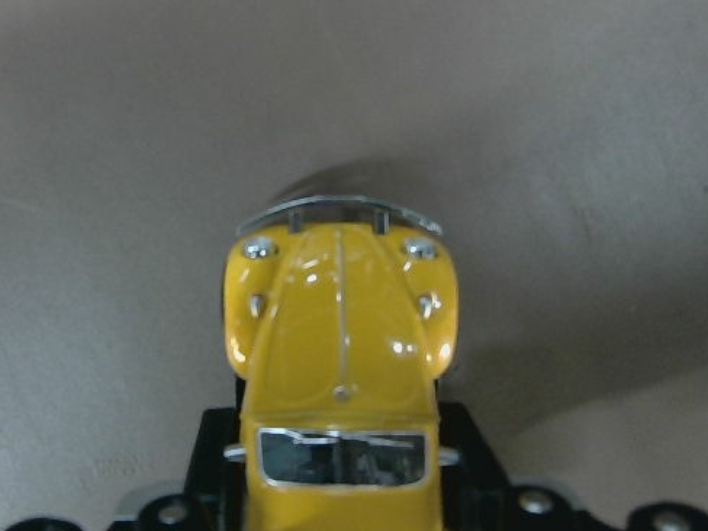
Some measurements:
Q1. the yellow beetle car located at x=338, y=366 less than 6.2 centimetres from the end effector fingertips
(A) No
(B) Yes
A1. B

